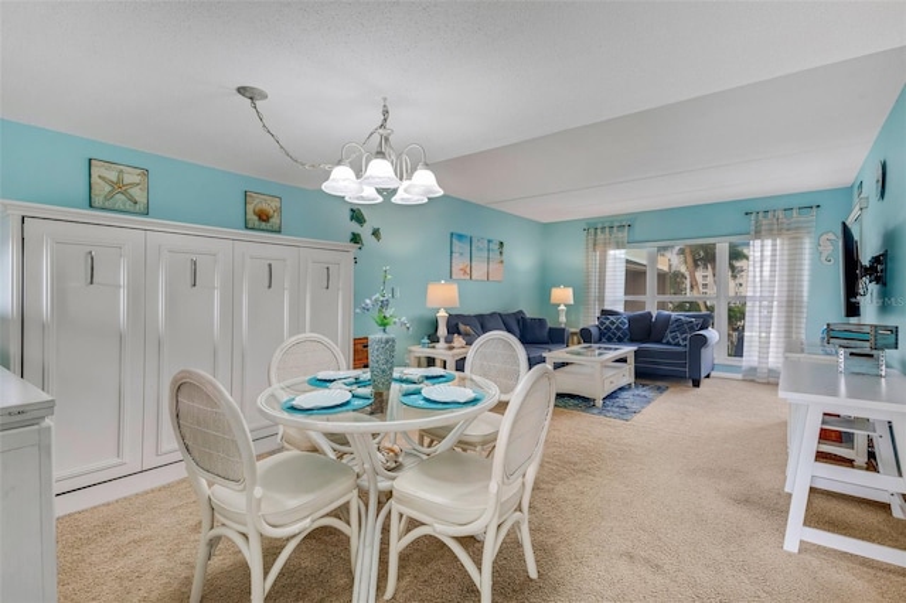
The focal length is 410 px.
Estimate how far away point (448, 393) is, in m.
1.725
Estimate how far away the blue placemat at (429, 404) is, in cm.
167.1
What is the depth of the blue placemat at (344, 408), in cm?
158.6
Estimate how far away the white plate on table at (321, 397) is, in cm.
161.7
